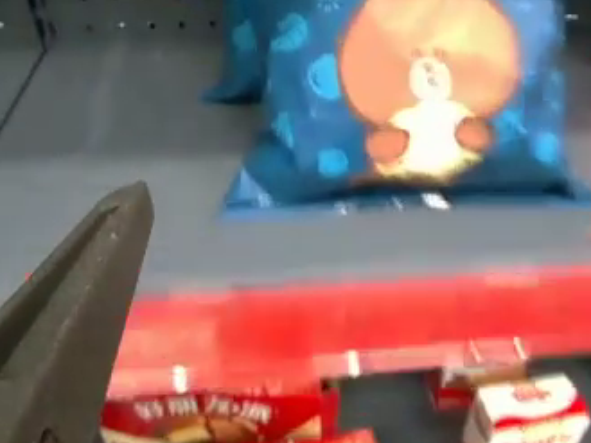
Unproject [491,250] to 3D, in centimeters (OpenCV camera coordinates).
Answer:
(9.8, 1.4, 28.8)

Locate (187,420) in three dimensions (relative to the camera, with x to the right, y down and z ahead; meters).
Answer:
(-0.105, 0.197, 0.588)

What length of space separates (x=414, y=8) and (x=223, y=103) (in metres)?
0.17

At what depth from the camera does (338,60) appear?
26.4 cm

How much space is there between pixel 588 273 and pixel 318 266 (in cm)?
13.2

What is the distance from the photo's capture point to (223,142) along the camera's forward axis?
14.18 inches

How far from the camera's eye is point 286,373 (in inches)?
10.93

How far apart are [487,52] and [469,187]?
0.07 m

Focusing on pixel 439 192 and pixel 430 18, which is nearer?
pixel 430 18

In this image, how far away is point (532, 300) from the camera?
0.914ft

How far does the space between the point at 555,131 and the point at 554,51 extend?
0.04 meters

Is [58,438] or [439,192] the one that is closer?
[58,438]

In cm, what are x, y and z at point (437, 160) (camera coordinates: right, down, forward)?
(6.9, -3.0, 28.1)

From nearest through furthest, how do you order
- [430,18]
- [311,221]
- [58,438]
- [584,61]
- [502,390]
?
[58,438] < [430,18] < [311,221] < [584,61] < [502,390]

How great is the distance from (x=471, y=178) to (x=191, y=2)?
272 millimetres

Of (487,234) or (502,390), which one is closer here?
(487,234)

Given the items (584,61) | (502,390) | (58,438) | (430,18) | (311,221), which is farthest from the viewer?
(502,390)

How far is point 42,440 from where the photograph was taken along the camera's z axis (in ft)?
0.26

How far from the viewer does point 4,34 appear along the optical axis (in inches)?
18.06

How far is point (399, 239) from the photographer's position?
0.962 feet

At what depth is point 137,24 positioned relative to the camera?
1.509 feet

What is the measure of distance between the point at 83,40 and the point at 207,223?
24.3 cm

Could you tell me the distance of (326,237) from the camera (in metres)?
0.29
